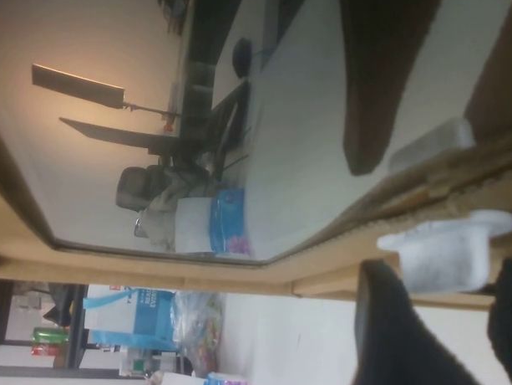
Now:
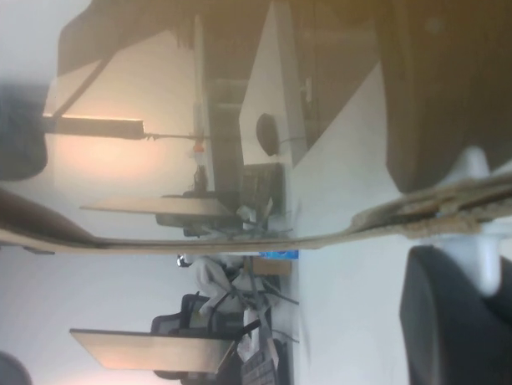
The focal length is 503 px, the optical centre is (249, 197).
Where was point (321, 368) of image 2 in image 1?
out of view
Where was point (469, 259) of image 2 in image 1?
moved
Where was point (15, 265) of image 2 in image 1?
out of view
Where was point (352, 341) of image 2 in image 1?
out of view
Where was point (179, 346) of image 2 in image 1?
out of view
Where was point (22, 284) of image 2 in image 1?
out of view
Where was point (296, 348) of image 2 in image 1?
out of view
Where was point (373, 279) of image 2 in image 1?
out of view
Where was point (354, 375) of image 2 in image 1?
out of view
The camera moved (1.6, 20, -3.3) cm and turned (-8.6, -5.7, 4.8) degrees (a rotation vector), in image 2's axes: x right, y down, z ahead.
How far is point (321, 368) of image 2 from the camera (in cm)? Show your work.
In image 1: out of view, so can't triangulate
Depth by eye ≈ 78.3 cm
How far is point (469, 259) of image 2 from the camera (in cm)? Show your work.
In image 1: it moved, so can't triangulate
Depth by eye ≈ 9.8 cm
